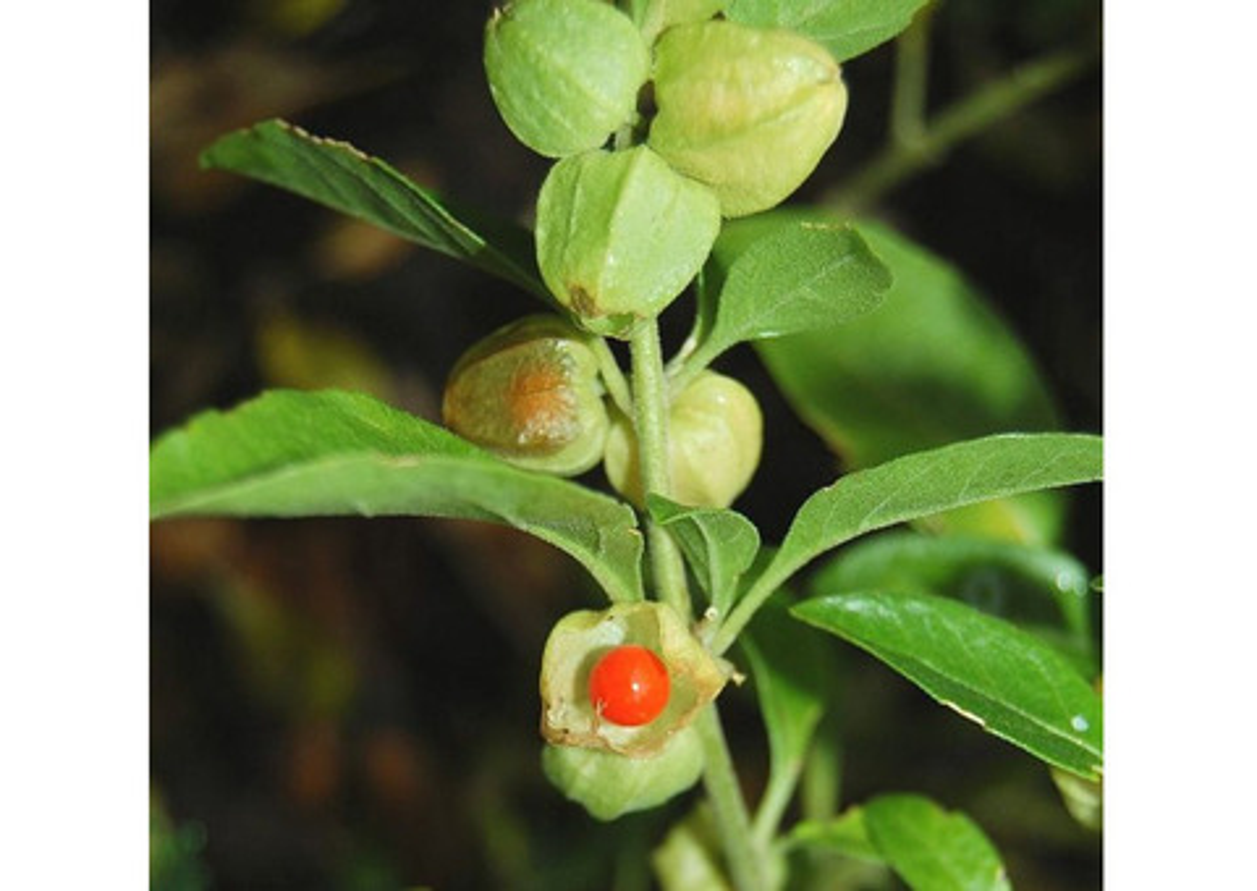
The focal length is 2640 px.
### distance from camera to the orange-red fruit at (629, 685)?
Estimated at 9.2 inches.

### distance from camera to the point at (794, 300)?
Estimated at 9.6 inches.

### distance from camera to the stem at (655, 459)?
Estimated at 9.5 inches.

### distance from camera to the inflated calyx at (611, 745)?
Estimated at 9.6 inches.

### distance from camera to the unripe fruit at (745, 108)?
Estimated at 8.8 inches.

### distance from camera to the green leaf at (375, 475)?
Estimated at 8.0 inches.

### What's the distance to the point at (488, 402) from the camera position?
Looks like 9.8 inches.

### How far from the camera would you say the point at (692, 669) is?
I'd say 9.4 inches.

